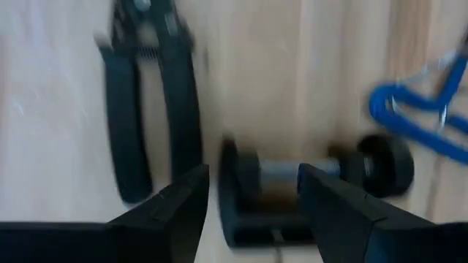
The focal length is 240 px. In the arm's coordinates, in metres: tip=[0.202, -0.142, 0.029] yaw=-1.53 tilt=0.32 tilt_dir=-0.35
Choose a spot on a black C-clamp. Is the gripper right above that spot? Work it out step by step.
Black C-clamp: at (249, 174)
Spot straight below the gripper: (251, 168)
Gap right in the image ≈ -0.001 m
Gap up in the image ≈ -0.003 m
Image right, in the arm's axes = (cos(yaw), sin(yaw)) = (cos(-1.53), sin(-1.53)) = (0.041, -0.999)
Image up, in the arm's axes = (-sin(yaw), cos(yaw)) = (0.999, 0.041)
Move = gap right × image right + gap up × image up = -0.001 × (0.041, -0.999) + (-0.003) × (0.999, 0.041) = (-0.003, 0.001) m
Goal = tip + move = (0.202, -0.142) + (-0.003, 0.001) = (0.199, -0.141) m
Distance to move = √((-0.003)² + 0.001²) = 0.003 m
Lined up (within 0.02 m)? 0.003 < 0.02, so yes
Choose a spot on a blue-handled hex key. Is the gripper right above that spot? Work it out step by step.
Blue-handled hex key: at (412, 129)
Spot straight below the gripper: (251, 168)
Gap right in the image ≈ 0.113 m
Gap up in the image ≈ 0.018 m
Image right, in the arm's axes = (cos(yaw), sin(yaw)) = (cos(-1.53), sin(-1.53)) = (0.041, -0.999)
Image up, in the arm's axes = (-sin(yaw), cos(yaw)) = (0.999, 0.041)
Move = gap right × image right + gap up × image up = 0.113 × (0.041, -0.999) + 0.018 × (0.999, 0.041) = (0.023, -0.112) m
Goal = tip + move = (0.202, -0.142) + (0.023, -0.112) = (0.225, -0.254) m
Distance to move = √(0.023² + (-0.112)²) = 0.114 m
Lined up (within 0.02 m)? 0.114 ≥ 0.02, so no
